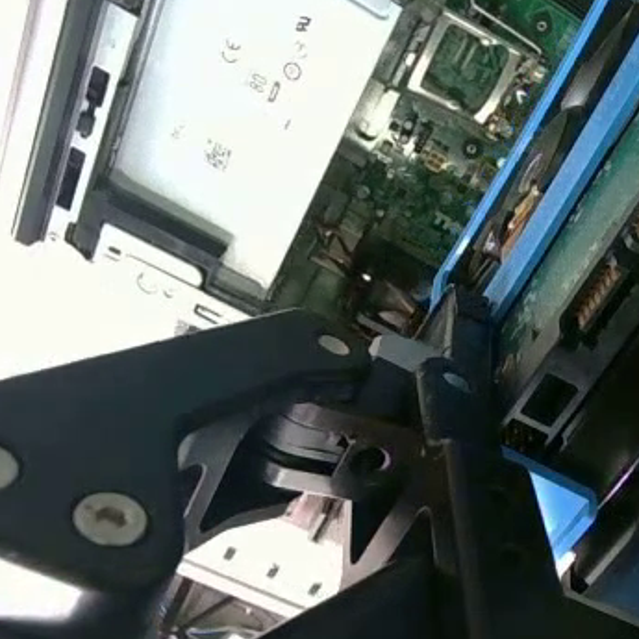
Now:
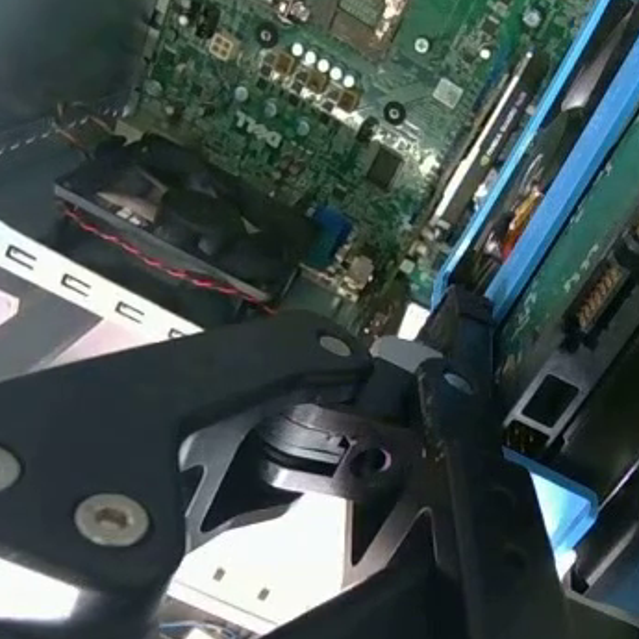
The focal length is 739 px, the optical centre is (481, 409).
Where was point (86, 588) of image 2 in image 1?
on the gripper
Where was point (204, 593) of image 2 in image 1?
hidden
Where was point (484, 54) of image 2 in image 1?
out of view
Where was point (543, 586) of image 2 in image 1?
on the gripper
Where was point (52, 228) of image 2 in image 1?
hidden
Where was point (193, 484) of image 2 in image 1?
on the gripper
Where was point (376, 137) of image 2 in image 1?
hidden
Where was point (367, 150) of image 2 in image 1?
hidden
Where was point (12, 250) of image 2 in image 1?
hidden
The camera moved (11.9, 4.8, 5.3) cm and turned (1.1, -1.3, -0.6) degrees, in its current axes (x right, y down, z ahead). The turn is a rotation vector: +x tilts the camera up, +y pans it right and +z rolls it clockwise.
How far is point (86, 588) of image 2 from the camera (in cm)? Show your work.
In image 1: it moves with the camera, so can't triangulate
Depth: about 6.1 cm
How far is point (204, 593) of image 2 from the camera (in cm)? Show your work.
In image 1: hidden, so can't triangulate
Depth: about 62.2 cm
